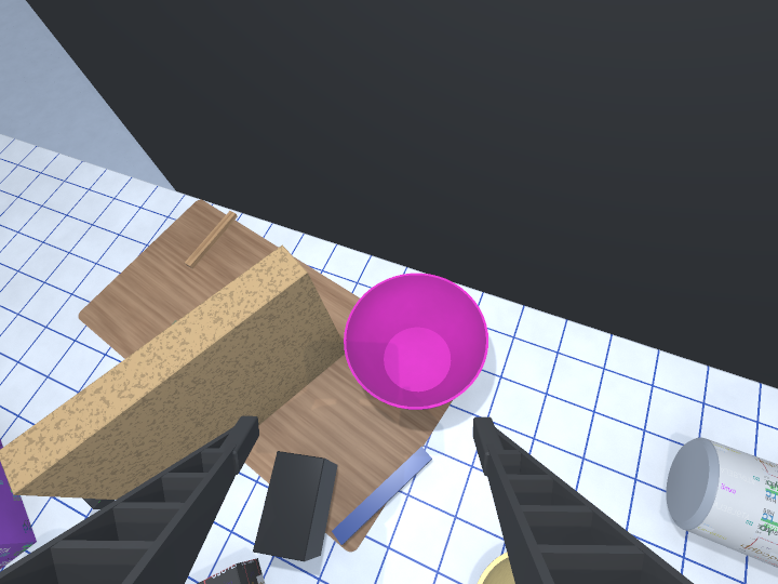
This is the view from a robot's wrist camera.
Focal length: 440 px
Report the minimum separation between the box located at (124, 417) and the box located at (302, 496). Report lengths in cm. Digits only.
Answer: 5.0
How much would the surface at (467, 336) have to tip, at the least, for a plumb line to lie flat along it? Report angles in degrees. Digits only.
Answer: 27
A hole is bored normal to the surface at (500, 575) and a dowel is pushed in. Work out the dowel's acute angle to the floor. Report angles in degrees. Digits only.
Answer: 52
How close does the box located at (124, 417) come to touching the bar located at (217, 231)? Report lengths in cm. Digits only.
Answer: 17.8
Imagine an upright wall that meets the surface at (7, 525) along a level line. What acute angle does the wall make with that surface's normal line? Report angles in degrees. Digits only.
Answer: 90
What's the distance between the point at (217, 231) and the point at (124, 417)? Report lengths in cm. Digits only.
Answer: 30.7
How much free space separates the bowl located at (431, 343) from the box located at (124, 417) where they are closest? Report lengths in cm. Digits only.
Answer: 0.9
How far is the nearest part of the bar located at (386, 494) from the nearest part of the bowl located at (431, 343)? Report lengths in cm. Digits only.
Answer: 4.0
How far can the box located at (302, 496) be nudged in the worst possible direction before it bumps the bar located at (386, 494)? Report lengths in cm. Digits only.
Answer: 0.7
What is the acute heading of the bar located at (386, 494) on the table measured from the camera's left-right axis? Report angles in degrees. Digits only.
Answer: 41
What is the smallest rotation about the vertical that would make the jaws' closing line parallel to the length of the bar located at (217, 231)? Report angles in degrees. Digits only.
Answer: 60
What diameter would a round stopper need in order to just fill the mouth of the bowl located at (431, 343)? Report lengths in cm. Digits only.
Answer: 12.6
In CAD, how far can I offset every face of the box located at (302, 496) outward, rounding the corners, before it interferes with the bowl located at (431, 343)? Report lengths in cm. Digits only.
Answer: 6.4
